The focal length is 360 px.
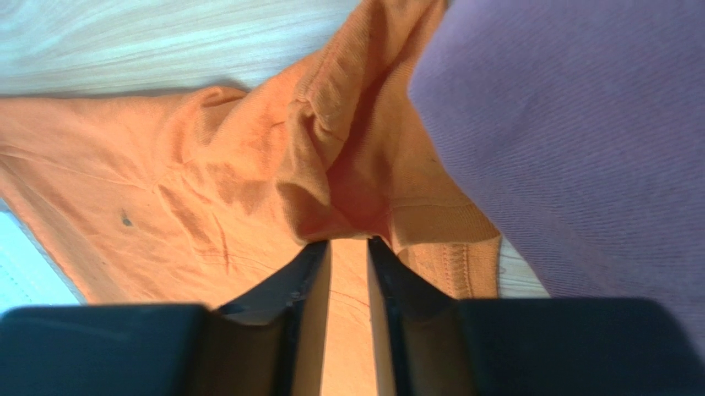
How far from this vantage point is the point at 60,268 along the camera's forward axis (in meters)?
0.521

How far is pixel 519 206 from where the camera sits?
71mm

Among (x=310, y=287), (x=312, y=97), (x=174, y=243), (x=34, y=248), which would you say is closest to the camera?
(x=310, y=287)

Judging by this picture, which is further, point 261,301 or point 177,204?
point 177,204

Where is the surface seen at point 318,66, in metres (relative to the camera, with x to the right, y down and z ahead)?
(-0.010, -0.042, 0.116)

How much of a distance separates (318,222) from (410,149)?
4.4 cm

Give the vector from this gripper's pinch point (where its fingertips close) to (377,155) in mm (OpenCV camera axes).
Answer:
(12, -33, -12)

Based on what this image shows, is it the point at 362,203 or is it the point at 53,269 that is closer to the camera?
the point at 362,203

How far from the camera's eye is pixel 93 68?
219 mm

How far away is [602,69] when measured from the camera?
0.044 metres

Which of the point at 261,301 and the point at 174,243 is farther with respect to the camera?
the point at 174,243

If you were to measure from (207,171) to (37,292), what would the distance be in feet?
1.757

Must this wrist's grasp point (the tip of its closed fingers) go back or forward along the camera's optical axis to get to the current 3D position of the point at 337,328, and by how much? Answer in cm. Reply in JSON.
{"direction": "forward", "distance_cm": 9.1}

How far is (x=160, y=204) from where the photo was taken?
0.261 m

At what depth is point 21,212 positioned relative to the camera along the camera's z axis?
0.452 m

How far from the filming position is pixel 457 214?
0.455 ft

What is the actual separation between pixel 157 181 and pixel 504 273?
21.9 cm

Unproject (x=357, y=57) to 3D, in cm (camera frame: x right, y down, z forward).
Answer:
(0.3, -4.5, 11.3)

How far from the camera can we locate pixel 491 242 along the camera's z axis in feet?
0.490

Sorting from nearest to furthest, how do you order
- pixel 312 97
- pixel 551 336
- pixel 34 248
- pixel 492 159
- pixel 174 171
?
1. pixel 551 336
2. pixel 492 159
3. pixel 312 97
4. pixel 174 171
5. pixel 34 248

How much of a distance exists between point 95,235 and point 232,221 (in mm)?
235

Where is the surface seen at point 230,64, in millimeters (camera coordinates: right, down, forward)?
(-56, -63, 168)

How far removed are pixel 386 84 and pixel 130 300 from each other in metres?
0.452

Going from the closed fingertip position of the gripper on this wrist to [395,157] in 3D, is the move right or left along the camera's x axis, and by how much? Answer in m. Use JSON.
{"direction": "right", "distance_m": 0.019}

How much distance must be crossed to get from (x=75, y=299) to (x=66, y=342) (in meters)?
0.688

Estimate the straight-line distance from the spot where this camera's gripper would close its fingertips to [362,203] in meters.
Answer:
0.016

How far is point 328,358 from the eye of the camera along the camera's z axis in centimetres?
27.2
